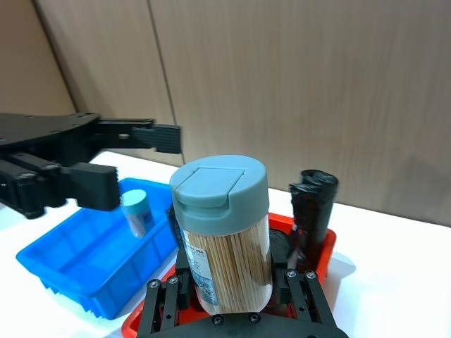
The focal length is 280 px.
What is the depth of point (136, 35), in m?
0.62
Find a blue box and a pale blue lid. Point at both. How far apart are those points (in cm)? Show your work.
Blue box: at (91, 260), depth ≈ 48.6 cm
Pale blue lid: at (220, 191), depth ≈ 11.1 cm
Gap in the image plane ≈ 27.7 cm
Depth gap = 48.6 - 11.1 = 37.5 cm
Total distance = √(gap in the image plane² + depth gap²) = √(27.7² + 37.5²) = 46.6 cm
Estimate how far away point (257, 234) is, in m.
0.12
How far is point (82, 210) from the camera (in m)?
0.50
